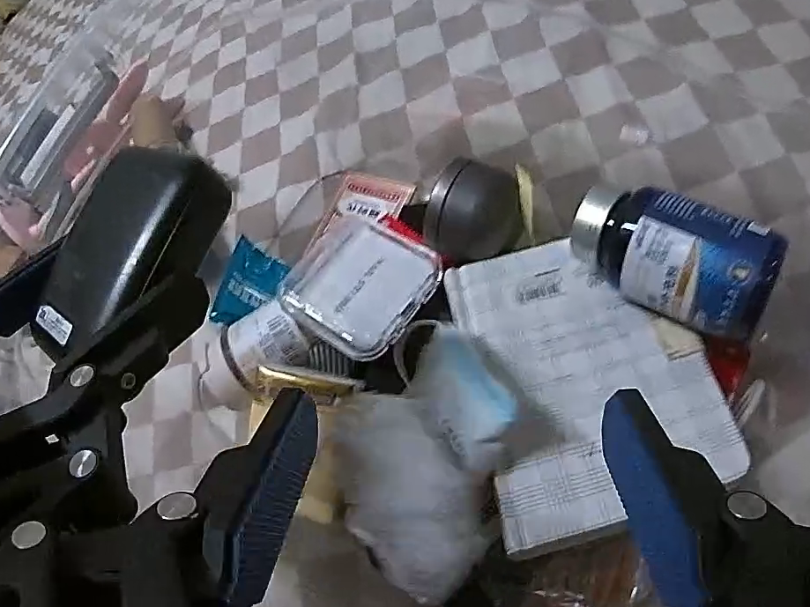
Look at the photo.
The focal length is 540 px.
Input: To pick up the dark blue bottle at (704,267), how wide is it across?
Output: About 48 mm
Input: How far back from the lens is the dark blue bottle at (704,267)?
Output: About 195 mm
